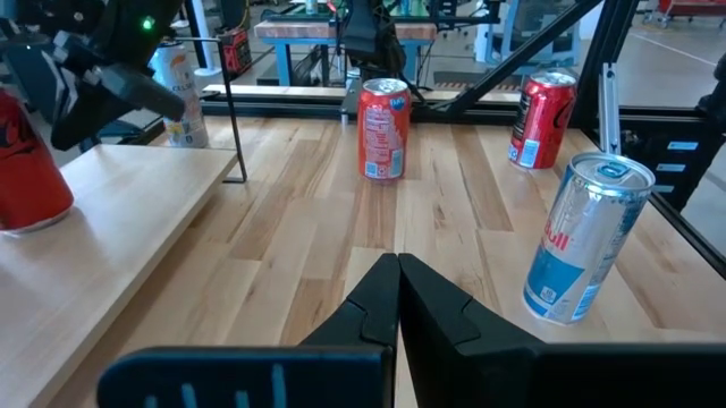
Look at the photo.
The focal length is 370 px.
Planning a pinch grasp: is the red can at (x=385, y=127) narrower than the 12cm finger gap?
Yes.

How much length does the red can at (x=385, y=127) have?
12.5cm.

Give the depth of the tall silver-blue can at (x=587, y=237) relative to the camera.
25.8cm.

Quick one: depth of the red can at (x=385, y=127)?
44.6cm.

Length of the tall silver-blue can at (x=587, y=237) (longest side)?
14.2cm.

